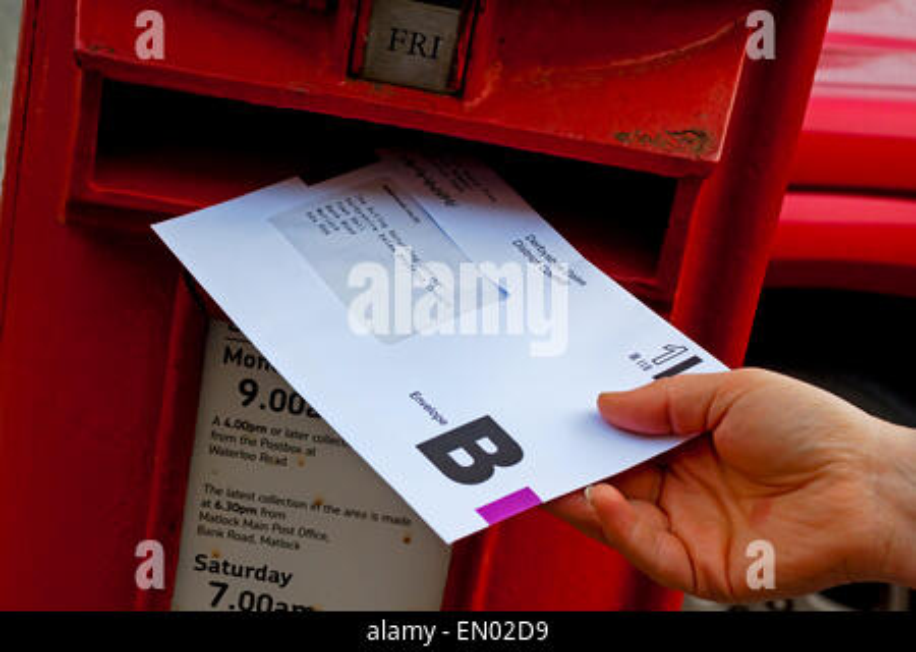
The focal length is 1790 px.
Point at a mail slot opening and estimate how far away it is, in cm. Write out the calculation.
Location: (324, 147)
Edge pixels: (96, 131), (670, 216)
Size in pixels = √((670 − 96)² + (216 − 131)²) = 580 px
True size ≈ 26.9 cm
Distance from the camera = focal length × true size ÷ size in pixels = 1790 × 26.9 ÷ 580 = 83.0 cm
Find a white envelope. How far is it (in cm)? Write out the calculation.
Location: (436, 329)
Edge pixels: (200, 210), (668, 447)
Size in pixels = √((668 − 200)² + (447 − 210)²) = 525 px
True size ≈ 22.7 cm
Distance from the camera = focal length × true size ÷ size in pixels = 1790 × 22.7 ÷ 525 = 77.4 cm
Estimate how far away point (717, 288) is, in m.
0.826
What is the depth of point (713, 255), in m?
0.820
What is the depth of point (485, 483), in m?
0.745
